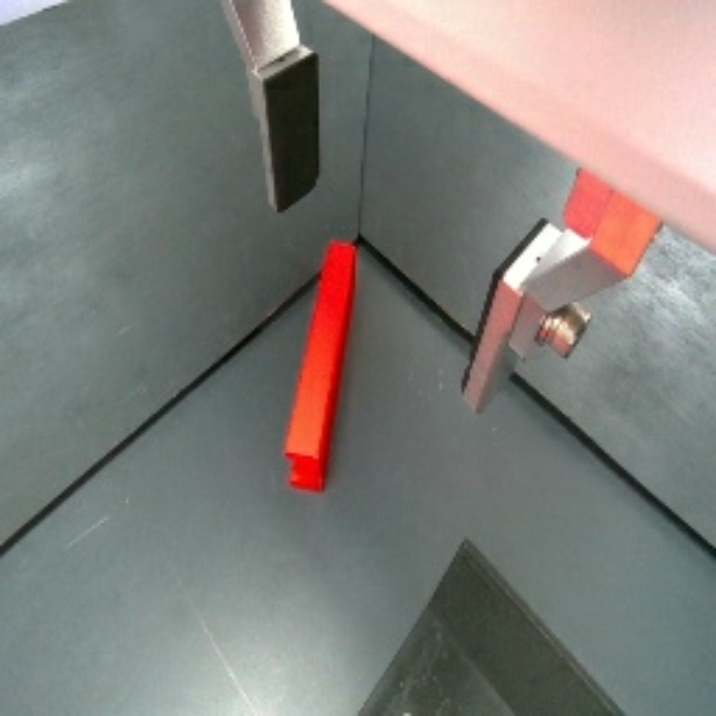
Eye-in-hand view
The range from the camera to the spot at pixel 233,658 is 0.26 m.
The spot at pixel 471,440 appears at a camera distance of 0.32 m.
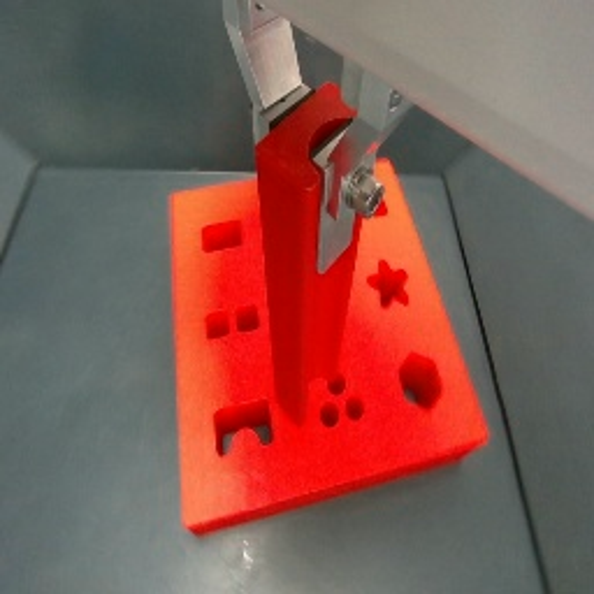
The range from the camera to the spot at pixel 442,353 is 0.30 m.
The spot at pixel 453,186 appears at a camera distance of 0.44 m.
